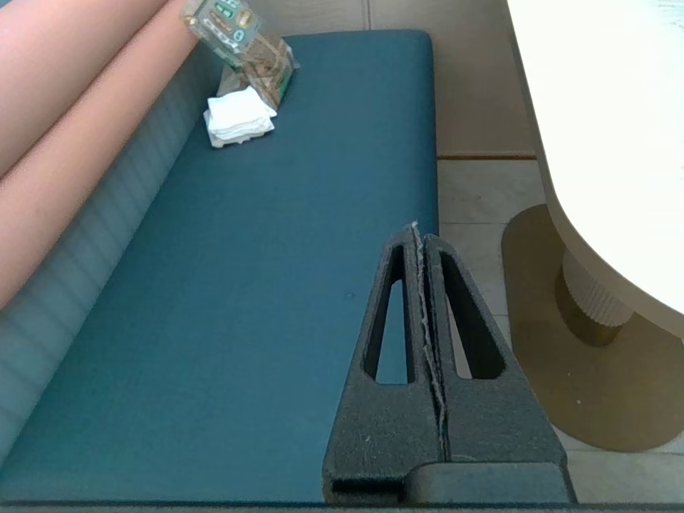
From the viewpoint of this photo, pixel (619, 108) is 41 centimetres away.
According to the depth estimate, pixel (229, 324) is 64 centimetres from the camera.
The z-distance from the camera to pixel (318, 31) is 133 centimetres.
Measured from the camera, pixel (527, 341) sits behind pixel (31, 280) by 45 centimetres.
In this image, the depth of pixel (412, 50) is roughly 113 centimetres.
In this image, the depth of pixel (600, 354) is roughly 99 centimetres.
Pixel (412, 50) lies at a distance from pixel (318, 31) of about 34 centimetres.
